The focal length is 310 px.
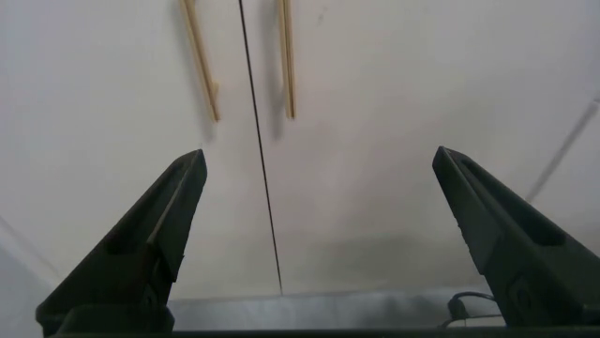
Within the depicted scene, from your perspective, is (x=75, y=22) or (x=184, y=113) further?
(x=184, y=113)

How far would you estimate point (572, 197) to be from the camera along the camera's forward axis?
1.590 ft

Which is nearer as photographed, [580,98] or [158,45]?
[158,45]

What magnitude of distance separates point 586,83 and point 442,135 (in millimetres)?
164

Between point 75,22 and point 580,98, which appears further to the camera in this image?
point 580,98

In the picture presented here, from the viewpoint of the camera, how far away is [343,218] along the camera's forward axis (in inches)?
18.62

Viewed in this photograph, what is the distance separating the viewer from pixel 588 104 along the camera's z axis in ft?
1.178

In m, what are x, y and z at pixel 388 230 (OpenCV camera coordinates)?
(0.148, 0.096, 0.507)

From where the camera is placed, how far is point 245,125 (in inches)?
13.41

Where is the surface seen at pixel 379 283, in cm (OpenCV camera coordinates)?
(16.8, 23.3, 64.1)

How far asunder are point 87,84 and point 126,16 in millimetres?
84

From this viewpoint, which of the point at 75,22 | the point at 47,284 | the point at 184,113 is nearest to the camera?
the point at 75,22

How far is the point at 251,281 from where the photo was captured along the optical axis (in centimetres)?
58.8

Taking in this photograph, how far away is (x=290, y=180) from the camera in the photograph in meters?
0.406

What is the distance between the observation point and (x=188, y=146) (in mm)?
354

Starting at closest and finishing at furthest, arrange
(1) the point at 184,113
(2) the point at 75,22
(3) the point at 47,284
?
(2) the point at 75,22
(1) the point at 184,113
(3) the point at 47,284

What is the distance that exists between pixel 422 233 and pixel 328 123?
0.297 metres

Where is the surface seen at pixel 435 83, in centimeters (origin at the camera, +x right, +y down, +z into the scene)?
(14.5, -9.7, 32.3)

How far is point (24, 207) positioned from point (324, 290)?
530 millimetres

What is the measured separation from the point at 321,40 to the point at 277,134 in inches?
4.54

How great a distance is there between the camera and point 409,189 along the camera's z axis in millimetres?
438

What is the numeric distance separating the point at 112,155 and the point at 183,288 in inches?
13.31

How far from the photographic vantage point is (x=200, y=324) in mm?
728
